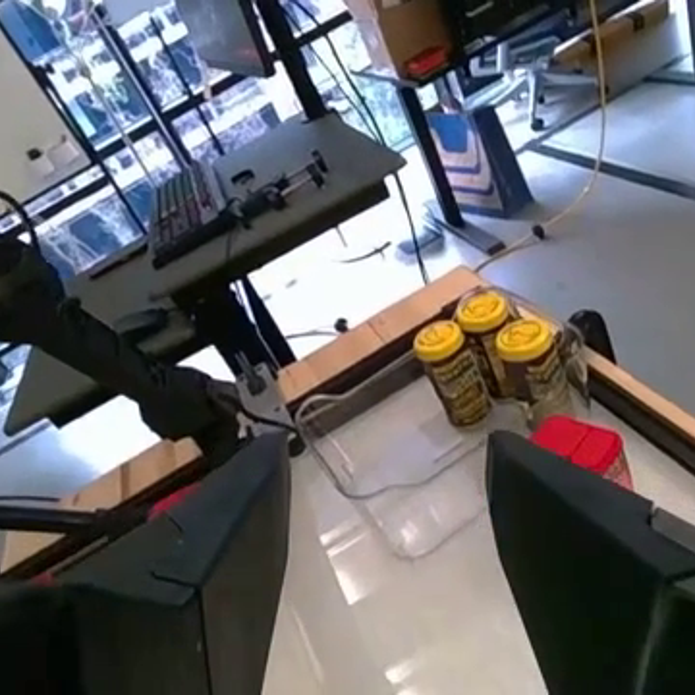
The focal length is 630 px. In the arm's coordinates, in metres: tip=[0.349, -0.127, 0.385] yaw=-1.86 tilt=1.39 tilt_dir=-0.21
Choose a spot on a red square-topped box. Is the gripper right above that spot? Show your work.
Red square-topped box: at (576, 441)
Spot straight below the gripper: below the picture
Offset right in the picture ≈ 0.063 m
Offset up in the picture ≈ 0.294 m
Picture right, in the arm's axes = (cos(yaw), sin(yaw)) = (cos(-1.86), sin(-1.86)) = (-0.285, -0.958)
Picture up, in the arm's axes = (-sin(yaw), cos(yaw)) = (0.958, -0.285)
Move = offset right · picture right + offset up · picture up = 0.063 · (-0.285, -0.958) + 0.294 · (0.958, -0.285) = (0.264, -0.144) m
New position = tip + move = (0.349, -0.127) + (0.264, -0.144) = (0.613, -0.271) m
Length of the move = √(0.264² + (-0.144)²) = 0.301 m
Lined up (within 0.02 m)? 0.301 ≥ 0.02, so no
